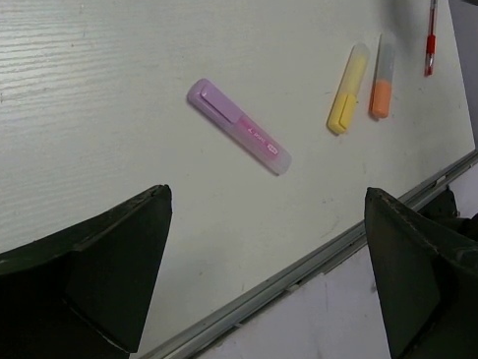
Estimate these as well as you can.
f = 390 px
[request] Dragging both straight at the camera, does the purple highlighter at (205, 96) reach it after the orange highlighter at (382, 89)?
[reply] No.
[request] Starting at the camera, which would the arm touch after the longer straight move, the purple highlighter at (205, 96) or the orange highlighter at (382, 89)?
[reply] The orange highlighter.
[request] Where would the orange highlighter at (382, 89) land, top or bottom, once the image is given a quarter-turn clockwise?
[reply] Bottom.
